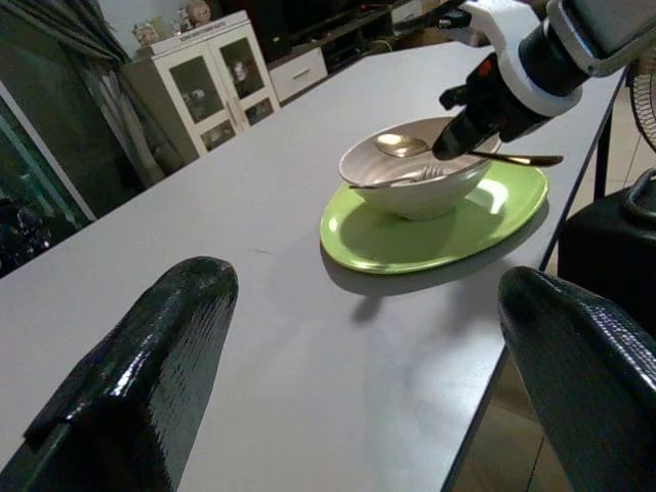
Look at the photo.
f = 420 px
1. In this picture, how far from the camera is point (x=44, y=246)?
Approximately 82.6 cm
2. Depth to point (x=567, y=441), please.
Approximately 7.5 cm
3. farther from camera: point (x=545, y=244) than point (x=518, y=181)?
No
4. Which is further into the scene, point (x=135, y=356) or point (x=397, y=376)?
Point (x=397, y=376)
